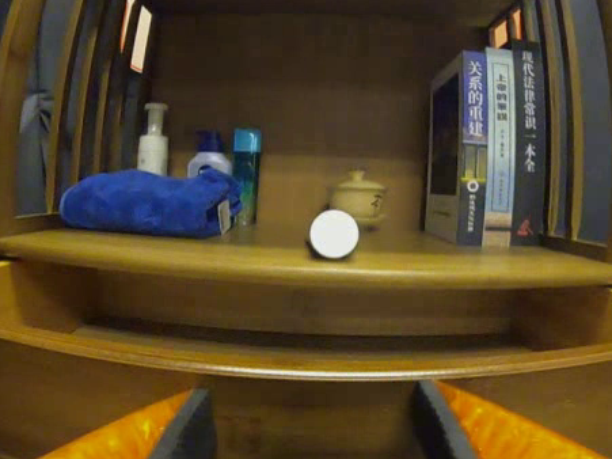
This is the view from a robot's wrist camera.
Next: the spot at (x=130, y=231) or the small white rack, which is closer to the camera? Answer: Not in this picture.
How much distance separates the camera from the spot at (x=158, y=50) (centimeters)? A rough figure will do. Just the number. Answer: 68
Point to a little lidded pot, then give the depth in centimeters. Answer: (x=358, y=194), 63 cm
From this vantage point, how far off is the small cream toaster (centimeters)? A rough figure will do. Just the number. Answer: Can't see any small cream toaster.
